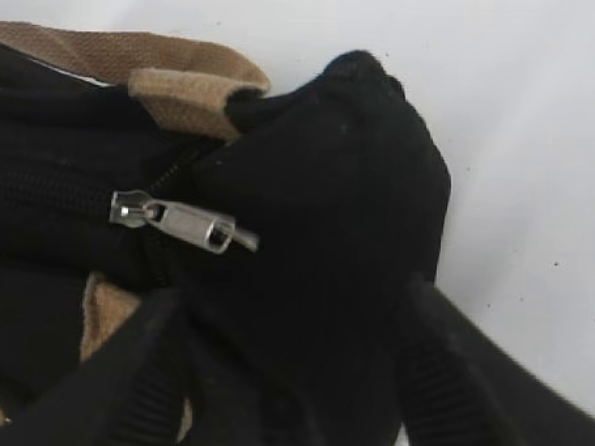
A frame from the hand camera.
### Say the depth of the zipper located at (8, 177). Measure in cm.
16.3 centimetres

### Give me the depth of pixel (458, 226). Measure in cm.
31.1 centimetres

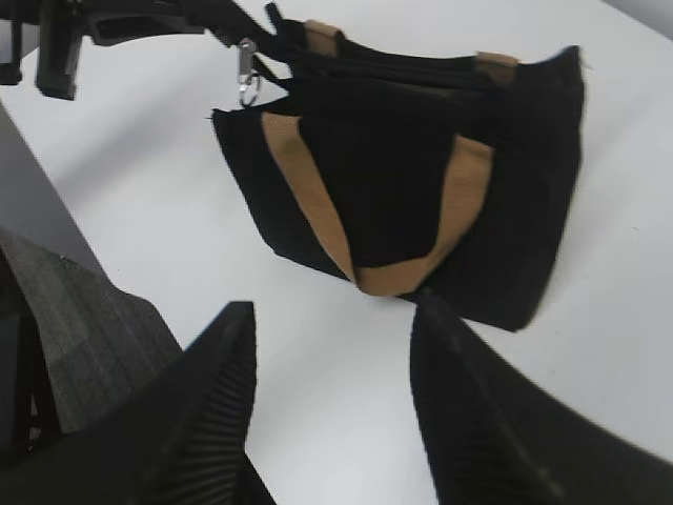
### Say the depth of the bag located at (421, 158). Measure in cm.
33.4 centimetres

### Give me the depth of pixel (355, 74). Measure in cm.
34.3 centimetres

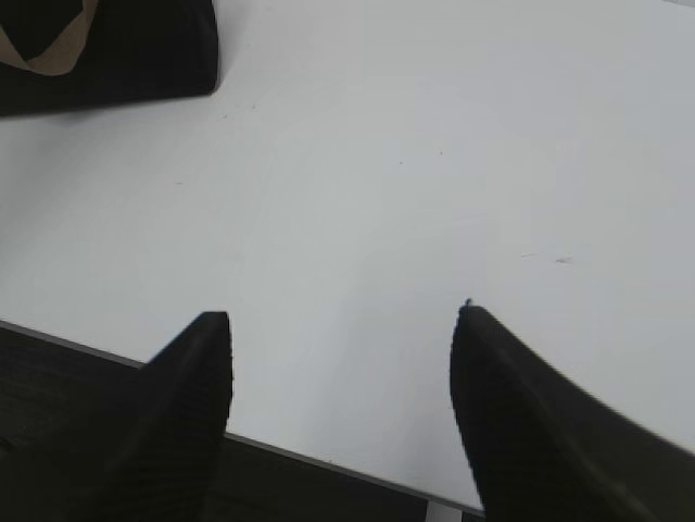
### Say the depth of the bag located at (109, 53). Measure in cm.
40.5 centimetres

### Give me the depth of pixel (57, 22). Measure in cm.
38.4 centimetres

